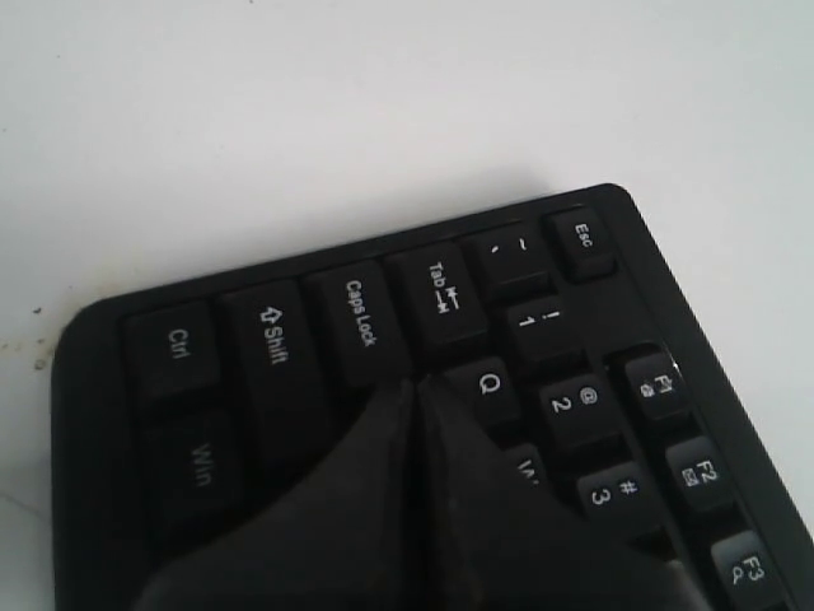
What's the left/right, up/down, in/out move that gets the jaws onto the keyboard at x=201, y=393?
42 mm to the left, then 9 mm up, then 9 mm forward
